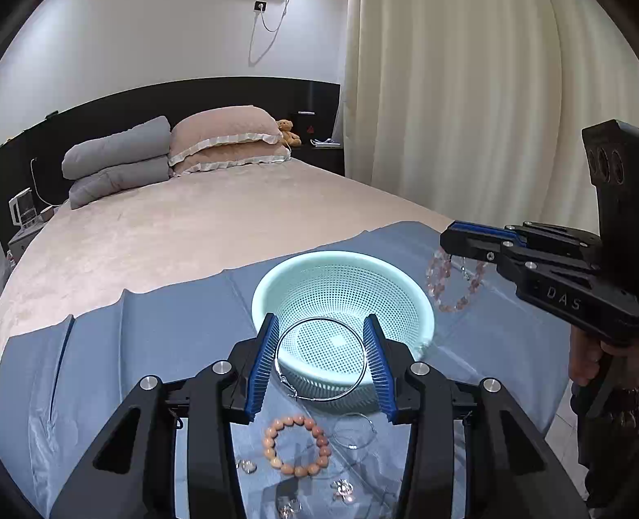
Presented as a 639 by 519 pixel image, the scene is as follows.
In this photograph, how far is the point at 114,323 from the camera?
0.928 feet

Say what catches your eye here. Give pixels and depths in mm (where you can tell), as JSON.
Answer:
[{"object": "hoop", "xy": [320, 360]}, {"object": "basket", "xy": [263, 290], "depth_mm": 278}]

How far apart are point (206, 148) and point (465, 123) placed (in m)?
1.302

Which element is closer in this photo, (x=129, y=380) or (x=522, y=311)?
(x=129, y=380)

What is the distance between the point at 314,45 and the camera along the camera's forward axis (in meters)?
1.468

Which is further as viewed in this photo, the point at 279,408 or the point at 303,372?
the point at 279,408

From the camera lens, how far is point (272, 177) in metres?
1.014

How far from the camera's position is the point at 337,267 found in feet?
1.160

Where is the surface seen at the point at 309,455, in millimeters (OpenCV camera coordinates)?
(-10, 187, 187)

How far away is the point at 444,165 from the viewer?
1.094 meters

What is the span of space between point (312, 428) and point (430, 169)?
130.5 cm

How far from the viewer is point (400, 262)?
0.474 metres

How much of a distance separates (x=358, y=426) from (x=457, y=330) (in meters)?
0.214

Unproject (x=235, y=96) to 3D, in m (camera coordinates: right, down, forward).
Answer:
(-0.556, -1.079, 1.347)

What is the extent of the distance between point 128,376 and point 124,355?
33 millimetres

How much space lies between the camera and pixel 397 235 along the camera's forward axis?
1.875 feet

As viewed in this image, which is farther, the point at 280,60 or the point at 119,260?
the point at 280,60

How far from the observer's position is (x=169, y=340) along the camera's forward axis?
27.9cm
